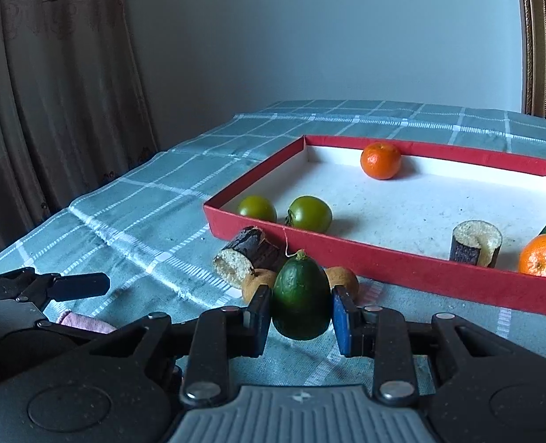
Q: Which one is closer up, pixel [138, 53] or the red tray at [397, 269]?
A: red tray at [397, 269]
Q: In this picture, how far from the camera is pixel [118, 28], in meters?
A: 0.94
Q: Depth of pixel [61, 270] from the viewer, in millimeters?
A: 297
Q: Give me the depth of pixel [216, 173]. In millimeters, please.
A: 444
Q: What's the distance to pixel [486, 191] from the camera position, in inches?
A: 11
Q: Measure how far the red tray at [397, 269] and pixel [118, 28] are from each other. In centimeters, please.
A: 121
